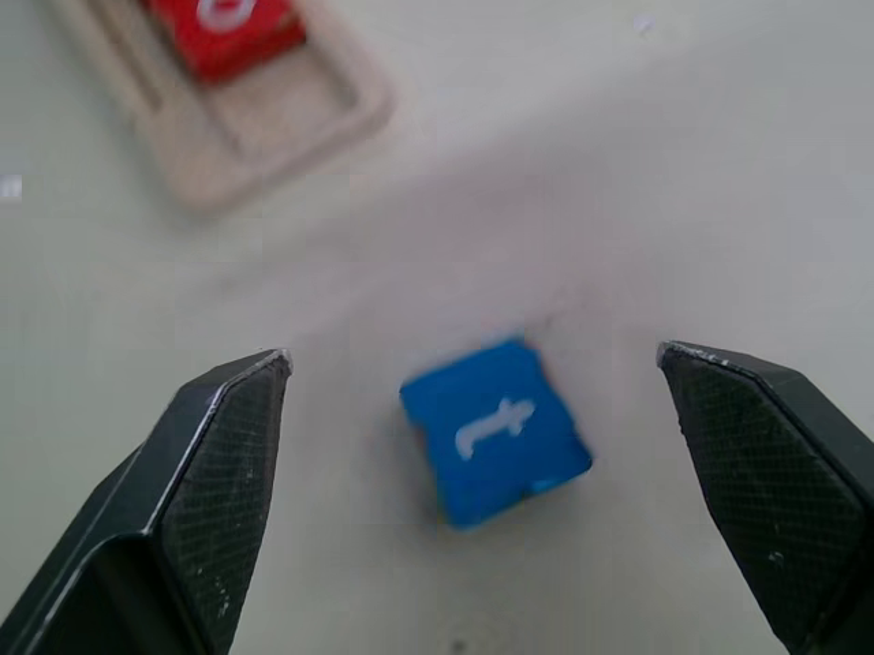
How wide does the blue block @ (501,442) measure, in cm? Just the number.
2.8
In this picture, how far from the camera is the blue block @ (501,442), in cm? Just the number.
10.5
